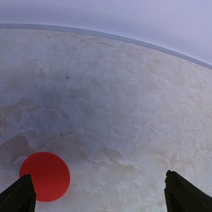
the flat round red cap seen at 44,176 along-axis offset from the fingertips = 0.030 meters.
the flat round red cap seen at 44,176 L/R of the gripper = Left.
